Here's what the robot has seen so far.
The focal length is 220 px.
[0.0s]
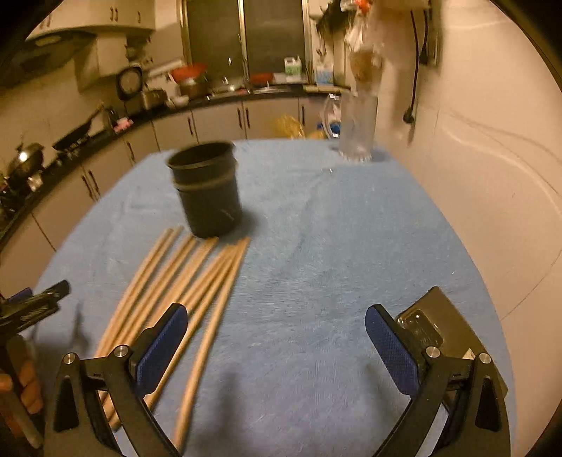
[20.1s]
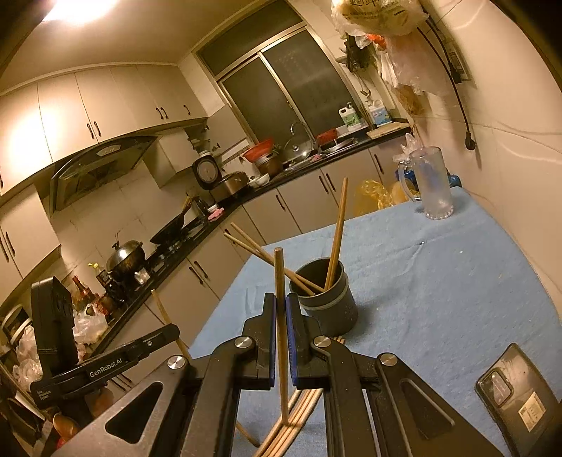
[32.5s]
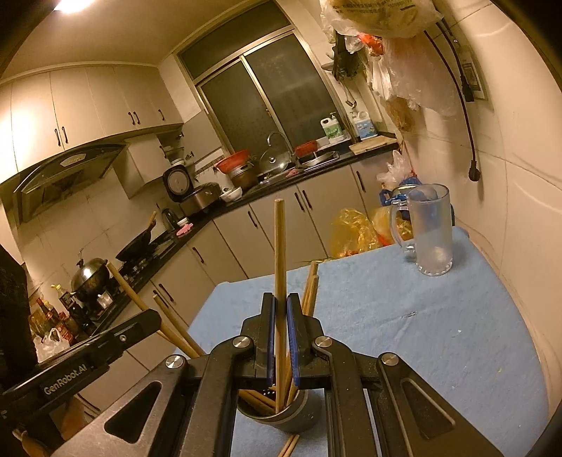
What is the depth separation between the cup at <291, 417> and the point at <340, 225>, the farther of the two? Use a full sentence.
The depth of the point at <340, 225> exceeds that of the cup at <291, 417> by 532 millimetres.
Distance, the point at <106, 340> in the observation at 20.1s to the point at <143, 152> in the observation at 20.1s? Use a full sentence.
The Euclidean distance from the point at <106, 340> in the observation at 20.1s to the point at <143, 152> in the observation at 20.1s measures 1296 millimetres.
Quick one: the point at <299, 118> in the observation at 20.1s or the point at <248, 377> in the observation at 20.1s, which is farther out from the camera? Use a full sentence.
Measured from the camera, the farther of the point at <248, 377> in the observation at 20.1s and the point at <299, 118> in the observation at 20.1s is the point at <299, 118> in the observation at 20.1s.
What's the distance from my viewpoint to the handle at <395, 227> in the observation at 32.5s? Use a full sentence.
Relative to the camera, the handle at <395, 227> in the observation at 32.5s sits at a depth of 361 millimetres.
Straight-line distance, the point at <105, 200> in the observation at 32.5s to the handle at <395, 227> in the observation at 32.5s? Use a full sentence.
In the real scene, the point at <105, 200> in the observation at 32.5s and the handle at <395, 227> in the observation at 32.5s are separated by 1825 millimetres, point to point.
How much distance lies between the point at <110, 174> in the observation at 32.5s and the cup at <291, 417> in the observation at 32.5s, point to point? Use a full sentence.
The distance of the point at <110, 174> in the observation at 32.5s from the cup at <291, 417> in the observation at 32.5s is about 1950 millimetres.
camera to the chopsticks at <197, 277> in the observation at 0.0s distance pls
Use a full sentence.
The camera depth at the chopsticks at <197, 277> in the observation at 0.0s is 217 millimetres.
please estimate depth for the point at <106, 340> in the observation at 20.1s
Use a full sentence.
The camera depth at the point at <106, 340> in the observation at 20.1s is 646 millimetres.
